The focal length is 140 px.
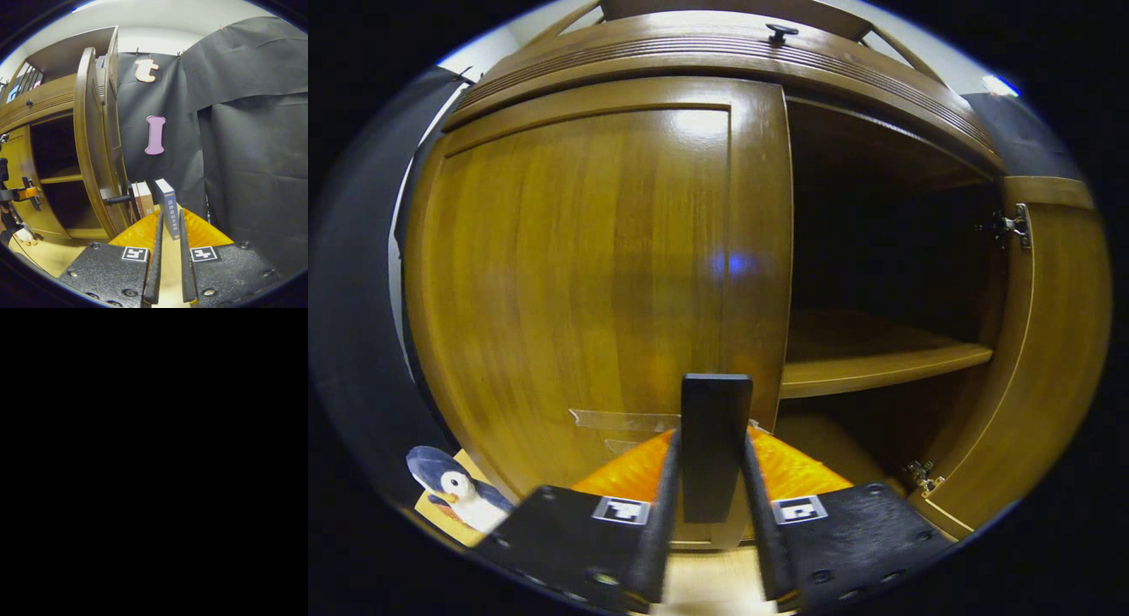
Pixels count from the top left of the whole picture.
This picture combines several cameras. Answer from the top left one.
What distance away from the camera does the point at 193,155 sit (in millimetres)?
1141

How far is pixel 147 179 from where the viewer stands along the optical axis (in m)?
1.09

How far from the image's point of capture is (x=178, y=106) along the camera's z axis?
3.556 feet

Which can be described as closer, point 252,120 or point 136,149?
point 252,120

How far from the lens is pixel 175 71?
3.419 feet

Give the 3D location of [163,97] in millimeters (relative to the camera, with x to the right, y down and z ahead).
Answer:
(70, -527, 1024)

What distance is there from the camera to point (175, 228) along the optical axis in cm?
48.2

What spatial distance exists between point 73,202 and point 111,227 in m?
0.84

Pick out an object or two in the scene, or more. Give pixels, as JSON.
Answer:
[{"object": "light wooden table", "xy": [54, 256]}]

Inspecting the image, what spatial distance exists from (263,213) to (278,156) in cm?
34.1

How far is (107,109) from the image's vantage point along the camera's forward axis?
0.39m

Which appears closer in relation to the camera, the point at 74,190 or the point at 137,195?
the point at 137,195

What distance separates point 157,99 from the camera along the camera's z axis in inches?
39.96

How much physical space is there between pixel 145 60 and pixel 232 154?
1112 millimetres

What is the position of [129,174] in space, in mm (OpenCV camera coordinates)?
(-198, 178, 1047)

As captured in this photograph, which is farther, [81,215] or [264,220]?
[81,215]

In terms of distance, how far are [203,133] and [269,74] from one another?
0.72 m

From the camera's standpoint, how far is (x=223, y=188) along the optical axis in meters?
0.81
